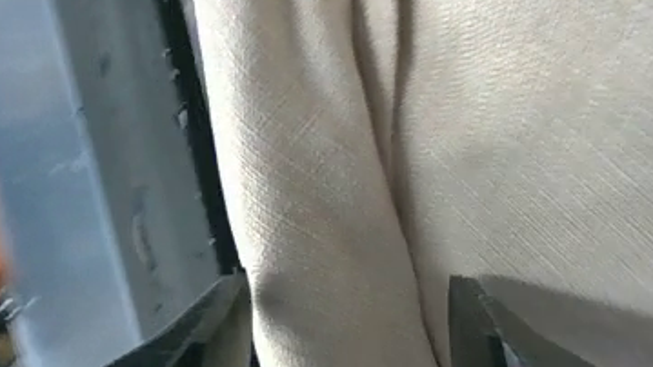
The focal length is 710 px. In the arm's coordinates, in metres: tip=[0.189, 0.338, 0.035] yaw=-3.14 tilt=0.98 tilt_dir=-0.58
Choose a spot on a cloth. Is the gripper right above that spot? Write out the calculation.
Cloth: pixel (586, 44)
Going straight down, the gripper lands at: (449, 254)
Offset right in the picture ≈ 0.031 m
Offset up in the picture ≈ 0.053 m
Picture right, in the arm's axes = (cos(yaw), sin(yaw)) = (cos(-3.14), sin(-3.14)) = (-1.000, -0.002)
Picture up, in the arm's axes = (-sin(yaw), cos(yaw)) = (0.002, -1.000)
Move = offset right × picture right + offset up × picture up = 0.031 × (-1.000, -0.002) + 0.053 × (0.002, -1.000) = (-0.031, -0.053) m
Target = tip + move = (0.189, 0.338) + (-0.031, -0.053) = (0.158, 0.285) m
Distance to move = √((-0.031)² + (-0.053)²) = 0.061 m
Lined up (within 0.02 m)? 0.061 ≥ 0.02, so no
